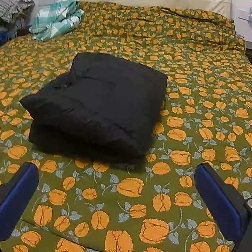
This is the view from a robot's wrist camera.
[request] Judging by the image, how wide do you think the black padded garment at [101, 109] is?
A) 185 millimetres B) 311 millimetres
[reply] B
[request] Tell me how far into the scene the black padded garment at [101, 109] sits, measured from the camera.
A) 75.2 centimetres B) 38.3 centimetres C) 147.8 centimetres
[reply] B
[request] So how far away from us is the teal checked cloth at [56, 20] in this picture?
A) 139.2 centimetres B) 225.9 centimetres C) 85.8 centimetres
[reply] A
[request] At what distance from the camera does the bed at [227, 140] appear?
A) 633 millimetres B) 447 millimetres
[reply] B
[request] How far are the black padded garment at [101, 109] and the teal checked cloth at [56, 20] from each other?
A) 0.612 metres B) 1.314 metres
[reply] B
